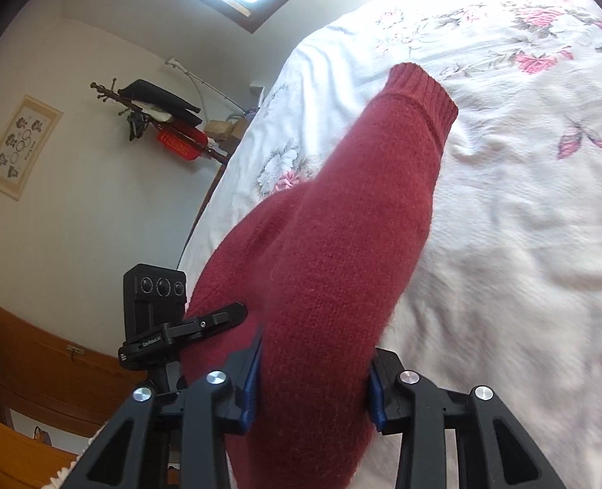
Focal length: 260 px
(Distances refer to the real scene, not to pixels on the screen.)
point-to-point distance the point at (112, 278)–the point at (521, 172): 2.52 m
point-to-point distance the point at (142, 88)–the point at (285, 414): 2.28 m
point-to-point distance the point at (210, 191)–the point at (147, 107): 1.10 m
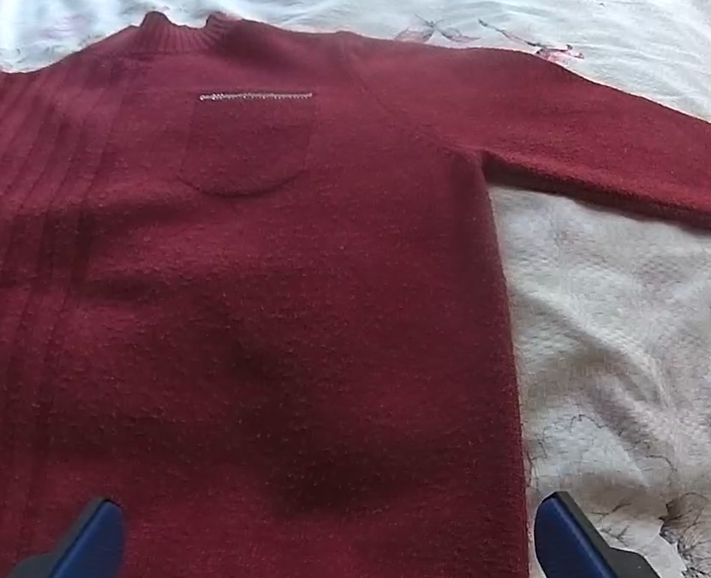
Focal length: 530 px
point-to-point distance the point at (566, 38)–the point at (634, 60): 0.07 m
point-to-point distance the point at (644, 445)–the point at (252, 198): 0.27 m
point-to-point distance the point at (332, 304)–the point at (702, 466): 0.23 m
